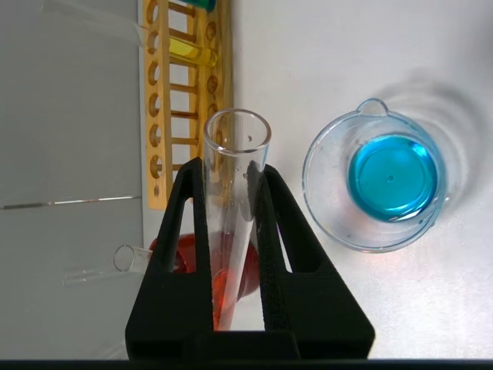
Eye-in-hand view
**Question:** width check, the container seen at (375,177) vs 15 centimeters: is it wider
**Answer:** no

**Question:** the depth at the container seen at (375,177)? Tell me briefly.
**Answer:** Close to 23.7 centimeters.

